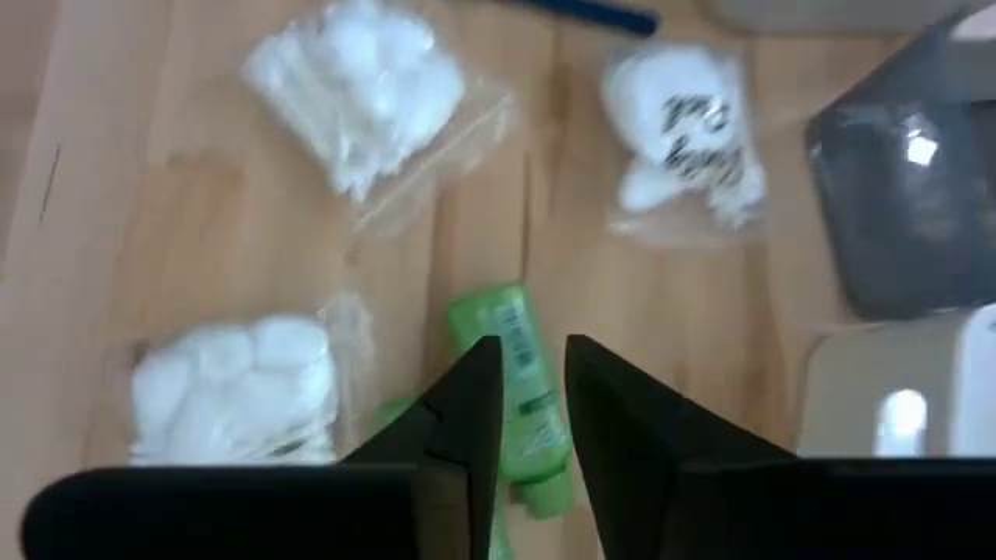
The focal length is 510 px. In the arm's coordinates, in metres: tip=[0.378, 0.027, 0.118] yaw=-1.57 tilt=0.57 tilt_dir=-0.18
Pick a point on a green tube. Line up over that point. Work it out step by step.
Green tube: pixel (492, 311)
Where the gripper would land: (485, 374)
Offset right in the picture ≈ 0.000 m
Offset up in the picture ≈ 0.025 m
Picture right, in the arm's axes = (cos(yaw), sin(yaw)) = (cos(-1.57), sin(-1.57)) = (0.001, -1.000)
Picture up, in the arm's axes = (-sin(yaw), cos(yaw)) = (1.000, 0.001)
Move = offset right × picture right + offset up × picture up = 0.000 × (0.001, -1.000) + 0.025 × (1.000, 0.001) = (0.025, 0.000) m
New position = tip + move = (0.378, 0.027) + (0.025, 0.000) = (0.403, 0.027) m
Length of the move = √(0.025² + 0.000²) = 0.025 m
Lined up to begin with (within 0.02 m)? 0.025 ≥ 0.02, so no
